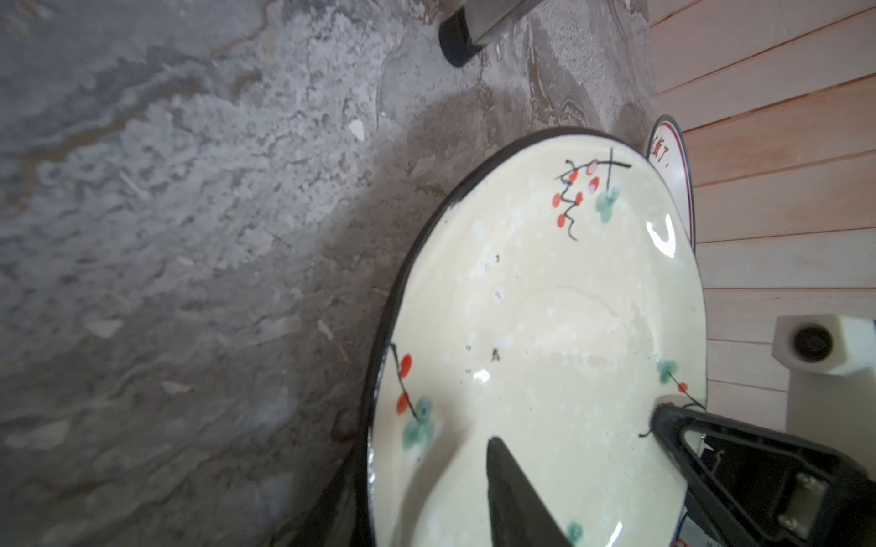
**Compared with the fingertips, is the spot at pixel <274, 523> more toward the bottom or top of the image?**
bottom

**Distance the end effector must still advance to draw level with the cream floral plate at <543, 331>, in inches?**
1.8 inches

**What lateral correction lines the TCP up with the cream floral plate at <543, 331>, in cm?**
right: 4.9 centimetres

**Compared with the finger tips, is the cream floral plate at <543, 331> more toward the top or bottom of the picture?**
top

